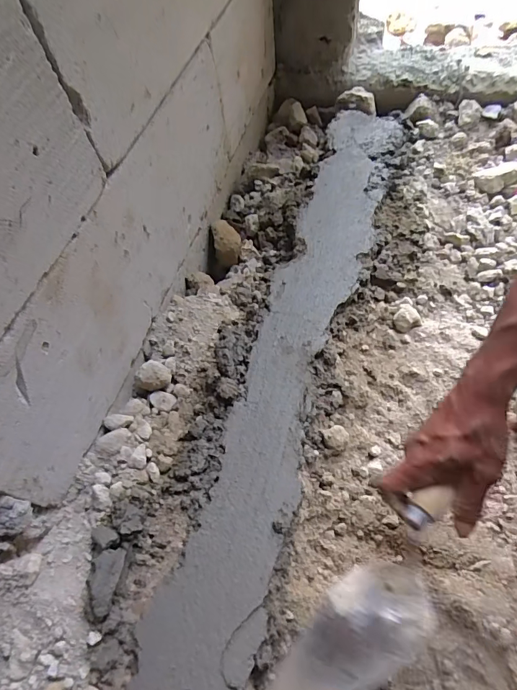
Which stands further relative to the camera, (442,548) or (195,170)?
(195,170)

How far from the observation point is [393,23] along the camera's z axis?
3.926 feet

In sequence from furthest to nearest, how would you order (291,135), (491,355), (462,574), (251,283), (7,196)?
1. (291,135)
2. (251,283)
3. (462,574)
4. (491,355)
5. (7,196)

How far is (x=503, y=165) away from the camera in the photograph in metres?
0.730

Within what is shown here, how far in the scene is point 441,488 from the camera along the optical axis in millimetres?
361

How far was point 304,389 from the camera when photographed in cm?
52.0

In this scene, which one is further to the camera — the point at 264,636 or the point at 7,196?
the point at 264,636

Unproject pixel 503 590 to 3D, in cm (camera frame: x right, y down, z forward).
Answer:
(25.2, 25.2, 42.5)

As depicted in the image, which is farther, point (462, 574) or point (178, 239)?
point (178, 239)

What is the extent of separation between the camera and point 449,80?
79.4cm

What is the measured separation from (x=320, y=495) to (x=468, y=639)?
0.194m

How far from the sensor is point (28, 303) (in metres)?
0.351

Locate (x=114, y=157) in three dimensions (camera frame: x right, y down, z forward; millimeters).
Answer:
(-145, -189, 416)

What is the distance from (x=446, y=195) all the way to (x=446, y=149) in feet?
0.465

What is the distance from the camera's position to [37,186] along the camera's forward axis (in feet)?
1.085

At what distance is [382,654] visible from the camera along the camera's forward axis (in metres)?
0.315

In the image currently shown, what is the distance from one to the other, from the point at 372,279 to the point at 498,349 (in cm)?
28.9

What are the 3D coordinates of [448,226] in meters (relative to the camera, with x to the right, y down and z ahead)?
(0.306, -0.191, 0.665)

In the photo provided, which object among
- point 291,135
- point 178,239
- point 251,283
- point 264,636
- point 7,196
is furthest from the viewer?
point 291,135

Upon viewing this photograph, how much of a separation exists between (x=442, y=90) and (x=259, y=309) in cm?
59.5

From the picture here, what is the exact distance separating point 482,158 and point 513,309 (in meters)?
0.543

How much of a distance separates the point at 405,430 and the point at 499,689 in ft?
0.849

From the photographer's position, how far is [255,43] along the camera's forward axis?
2.412 ft
